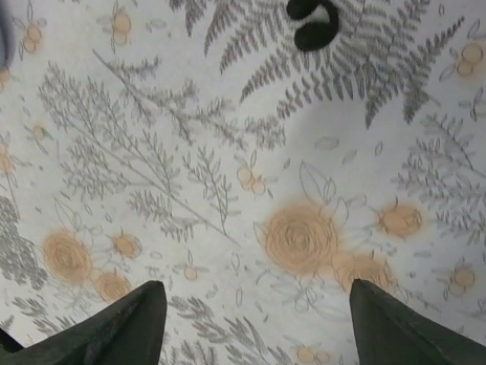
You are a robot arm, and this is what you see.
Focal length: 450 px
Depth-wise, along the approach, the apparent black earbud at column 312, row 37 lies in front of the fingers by 12.2 cm.
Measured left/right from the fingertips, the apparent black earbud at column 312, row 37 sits 2.5 cm to the right.
